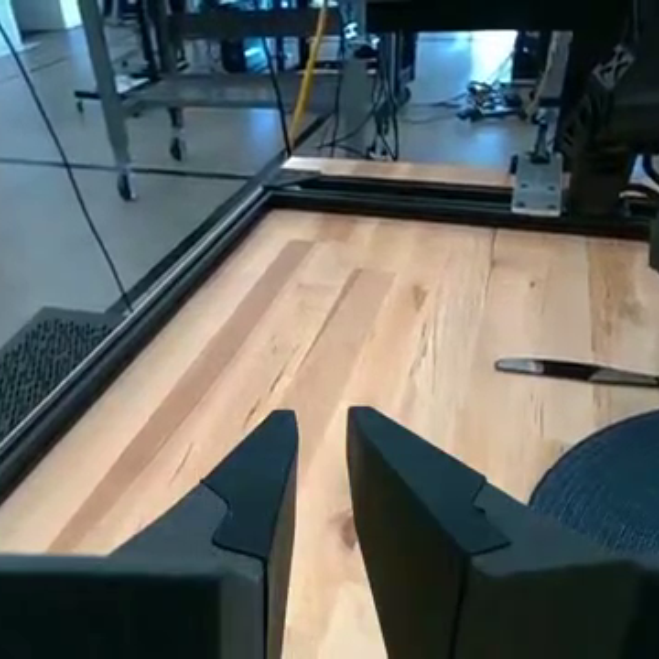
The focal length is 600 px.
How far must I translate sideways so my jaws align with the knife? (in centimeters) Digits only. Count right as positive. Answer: +21.5
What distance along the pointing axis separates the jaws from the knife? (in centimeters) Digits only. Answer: 32.8
